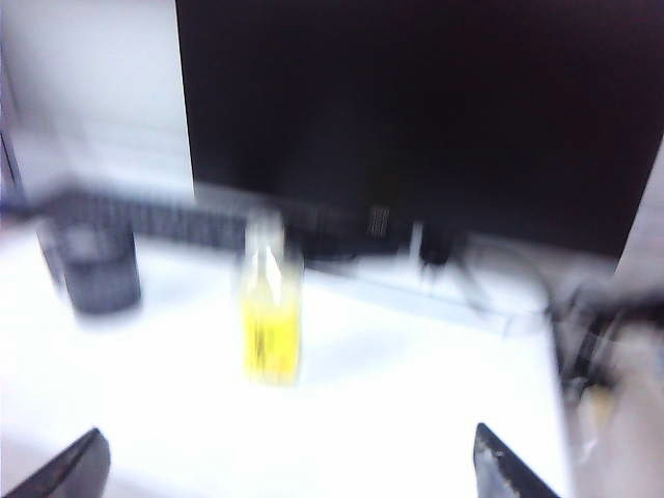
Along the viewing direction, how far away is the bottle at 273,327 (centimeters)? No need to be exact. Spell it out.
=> forty centimetres
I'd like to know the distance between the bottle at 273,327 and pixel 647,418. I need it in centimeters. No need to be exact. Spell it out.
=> forty-three centimetres
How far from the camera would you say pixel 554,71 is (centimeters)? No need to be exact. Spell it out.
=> forty-six centimetres
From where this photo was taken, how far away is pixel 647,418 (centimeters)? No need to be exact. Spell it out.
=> fifty-two centimetres
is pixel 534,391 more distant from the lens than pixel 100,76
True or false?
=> false
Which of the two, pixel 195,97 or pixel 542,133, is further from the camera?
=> pixel 195,97
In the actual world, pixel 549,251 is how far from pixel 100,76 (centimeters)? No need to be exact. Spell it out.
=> seventy-one centimetres
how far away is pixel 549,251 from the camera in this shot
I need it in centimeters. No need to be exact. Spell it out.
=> fifty-four centimetres
